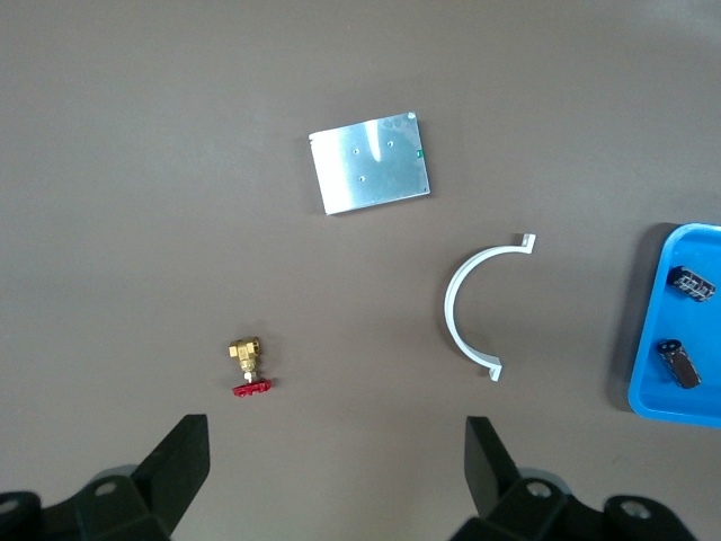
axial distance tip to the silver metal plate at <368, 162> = 382 millimetres
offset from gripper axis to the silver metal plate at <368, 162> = 15 millimetres to the right, then 166 millimetres up
